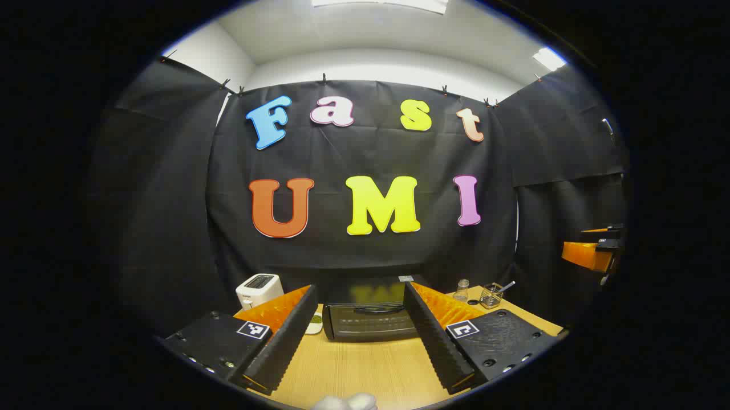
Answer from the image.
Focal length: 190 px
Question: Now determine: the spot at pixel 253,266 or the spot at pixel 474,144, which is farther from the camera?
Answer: the spot at pixel 474,144

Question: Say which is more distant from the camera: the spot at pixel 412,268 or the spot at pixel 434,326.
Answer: the spot at pixel 412,268

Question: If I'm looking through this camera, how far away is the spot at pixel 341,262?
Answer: 73.0 centimetres

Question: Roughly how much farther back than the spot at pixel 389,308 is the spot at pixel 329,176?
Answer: 40.7 centimetres

